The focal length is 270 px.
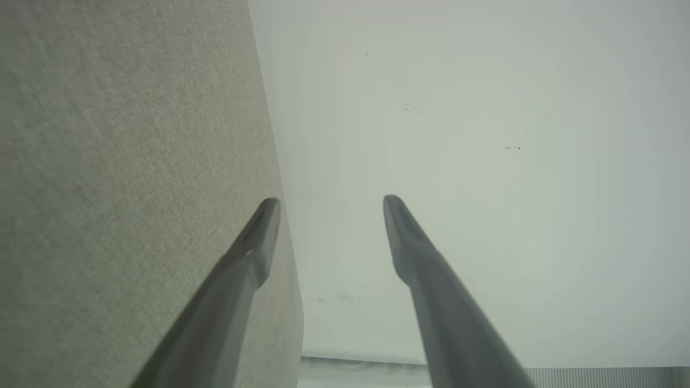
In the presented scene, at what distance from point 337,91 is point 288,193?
293mm

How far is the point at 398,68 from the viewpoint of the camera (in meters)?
0.527

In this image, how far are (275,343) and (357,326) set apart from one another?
760 millimetres

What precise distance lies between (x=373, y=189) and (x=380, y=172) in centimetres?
5.5

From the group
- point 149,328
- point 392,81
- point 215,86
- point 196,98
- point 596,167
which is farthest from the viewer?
point 596,167

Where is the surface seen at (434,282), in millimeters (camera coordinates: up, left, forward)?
(-25, -24, 69)

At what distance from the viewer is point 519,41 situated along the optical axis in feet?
1.615

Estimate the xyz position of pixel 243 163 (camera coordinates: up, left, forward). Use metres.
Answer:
(0.025, 0.107, 0.286)

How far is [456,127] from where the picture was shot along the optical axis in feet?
1.946

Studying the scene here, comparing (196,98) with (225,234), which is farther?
(225,234)

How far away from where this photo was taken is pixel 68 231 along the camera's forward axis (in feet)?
0.375

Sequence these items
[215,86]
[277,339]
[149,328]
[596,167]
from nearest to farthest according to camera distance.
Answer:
[149,328] < [215,86] < [277,339] < [596,167]

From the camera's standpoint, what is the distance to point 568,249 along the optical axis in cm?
79.8

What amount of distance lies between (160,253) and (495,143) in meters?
0.664

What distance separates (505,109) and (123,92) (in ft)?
2.122

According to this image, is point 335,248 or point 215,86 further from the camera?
point 335,248

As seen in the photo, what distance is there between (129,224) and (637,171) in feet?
3.313

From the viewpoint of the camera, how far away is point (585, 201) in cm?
69.9

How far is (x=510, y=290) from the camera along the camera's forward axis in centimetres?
89.6

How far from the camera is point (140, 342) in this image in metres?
0.156

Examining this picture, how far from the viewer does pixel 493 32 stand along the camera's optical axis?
0.486 metres

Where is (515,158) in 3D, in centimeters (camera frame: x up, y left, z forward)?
(6.7, -41.6, 63.4)

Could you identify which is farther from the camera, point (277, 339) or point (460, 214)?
point (460, 214)
